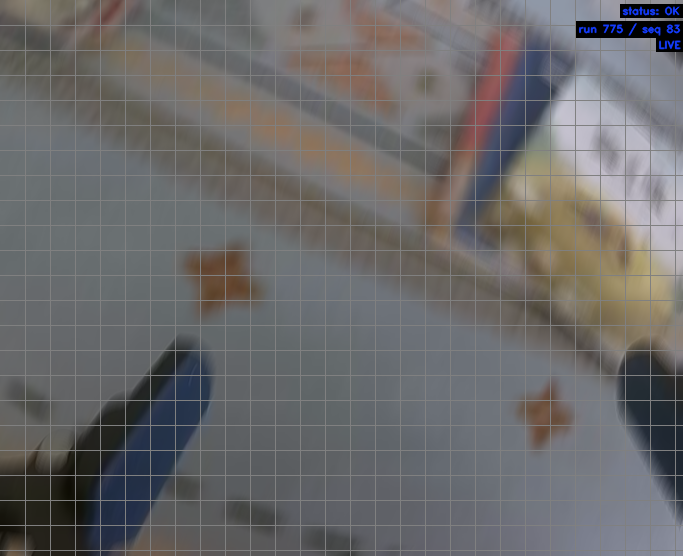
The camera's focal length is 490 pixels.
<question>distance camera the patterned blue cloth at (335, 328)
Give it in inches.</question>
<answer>10.1 inches</answer>
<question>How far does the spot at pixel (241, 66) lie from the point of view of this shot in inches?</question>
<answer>11.3 inches</answer>
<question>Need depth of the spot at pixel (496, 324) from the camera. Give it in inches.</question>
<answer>11.1 inches</answer>
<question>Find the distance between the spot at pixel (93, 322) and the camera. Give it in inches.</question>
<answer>8.7 inches</answer>
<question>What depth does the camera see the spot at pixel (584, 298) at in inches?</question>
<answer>11.3 inches</answer>
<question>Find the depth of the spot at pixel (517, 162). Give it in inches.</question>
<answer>12.2 inches</answer>
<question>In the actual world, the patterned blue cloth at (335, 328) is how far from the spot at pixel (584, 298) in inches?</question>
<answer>6.3 inches</answer>
